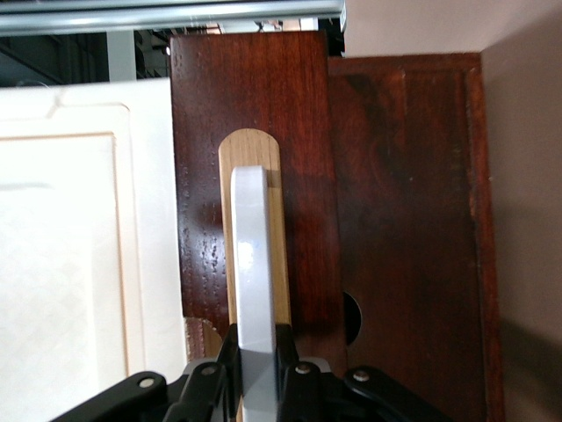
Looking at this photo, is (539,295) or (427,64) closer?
(539,295)

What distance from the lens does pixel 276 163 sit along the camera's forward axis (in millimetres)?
163

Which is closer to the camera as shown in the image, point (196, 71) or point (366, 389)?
point (366, 389)

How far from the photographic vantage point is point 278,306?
0.15 meters

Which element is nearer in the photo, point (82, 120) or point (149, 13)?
point (82, 120)

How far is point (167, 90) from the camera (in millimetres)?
224

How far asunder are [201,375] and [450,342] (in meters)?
0.18

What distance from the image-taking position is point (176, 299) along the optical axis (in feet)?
0.74

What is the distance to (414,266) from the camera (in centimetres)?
22.1

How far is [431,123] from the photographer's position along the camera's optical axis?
22.0 cm

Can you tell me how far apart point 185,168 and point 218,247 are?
0.04 metres

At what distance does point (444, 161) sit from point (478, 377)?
0.14 metres

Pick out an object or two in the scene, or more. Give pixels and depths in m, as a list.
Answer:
- white handle [252, 264]: 0.136 m

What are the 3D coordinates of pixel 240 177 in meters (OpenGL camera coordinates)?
(-0.018, 0.016, -0.140)

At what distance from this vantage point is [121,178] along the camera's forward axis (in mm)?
224

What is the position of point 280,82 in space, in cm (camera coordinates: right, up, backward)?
(-0.2, 6.5, -16.6)

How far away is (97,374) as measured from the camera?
22.7 centimetres
